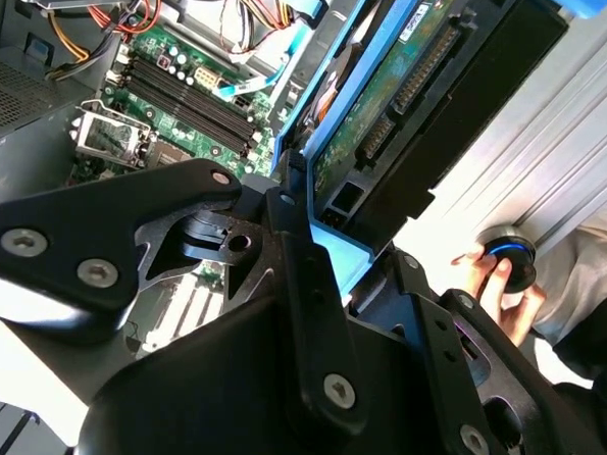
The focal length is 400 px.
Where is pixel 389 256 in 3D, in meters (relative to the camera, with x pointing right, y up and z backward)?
(0.028, -0.010, -0.133)

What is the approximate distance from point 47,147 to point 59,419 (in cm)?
37.3

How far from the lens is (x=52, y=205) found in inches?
2.94

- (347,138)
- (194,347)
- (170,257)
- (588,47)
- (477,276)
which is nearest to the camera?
(194,347)

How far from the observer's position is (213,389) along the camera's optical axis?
6.3 centimetres

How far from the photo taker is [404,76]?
110 millimetres

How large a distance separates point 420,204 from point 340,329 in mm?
62

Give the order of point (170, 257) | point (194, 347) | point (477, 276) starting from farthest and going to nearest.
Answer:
point (477, 276)
point (170, 257)
point (194, 347)

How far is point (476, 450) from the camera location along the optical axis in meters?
0.069

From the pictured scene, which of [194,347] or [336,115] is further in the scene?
[336,115]

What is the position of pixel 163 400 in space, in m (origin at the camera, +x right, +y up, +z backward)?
(-0.020, -0.025, -0.058)

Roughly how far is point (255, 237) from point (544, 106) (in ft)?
1.301

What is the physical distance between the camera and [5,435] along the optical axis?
45.22 inches

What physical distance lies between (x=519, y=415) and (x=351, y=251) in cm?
6.2

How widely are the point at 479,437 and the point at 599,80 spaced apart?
433 mm

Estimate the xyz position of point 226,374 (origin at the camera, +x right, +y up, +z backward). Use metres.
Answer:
(-0.013, -0.024, -0.066)

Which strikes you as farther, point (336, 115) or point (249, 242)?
point (336, 115)

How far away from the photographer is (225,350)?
0.230 feet

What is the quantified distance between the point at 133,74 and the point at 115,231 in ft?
1.170

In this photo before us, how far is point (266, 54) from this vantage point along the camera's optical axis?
377 mm

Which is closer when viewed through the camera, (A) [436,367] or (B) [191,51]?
(A) [436,367]

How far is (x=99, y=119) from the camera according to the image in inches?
15.36

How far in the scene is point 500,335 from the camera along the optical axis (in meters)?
0.114
